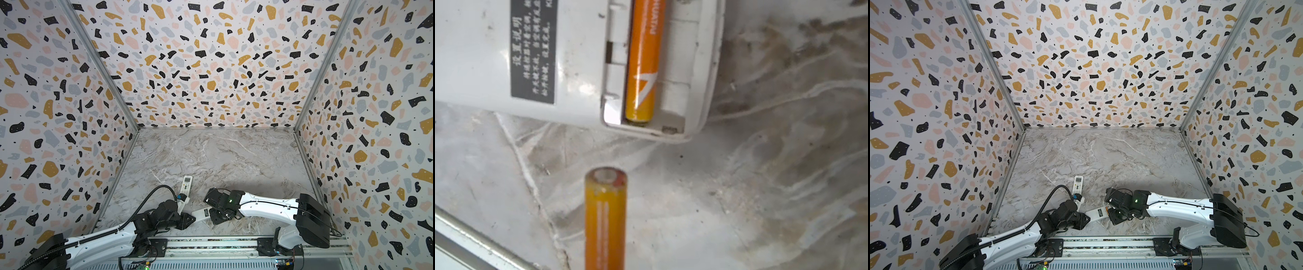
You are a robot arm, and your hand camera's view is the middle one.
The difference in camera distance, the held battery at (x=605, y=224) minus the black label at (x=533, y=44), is -3 centimetres.
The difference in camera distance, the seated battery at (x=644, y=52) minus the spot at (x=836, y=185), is -3 centimetres.
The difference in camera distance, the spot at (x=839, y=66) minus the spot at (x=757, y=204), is -2 centimetres.
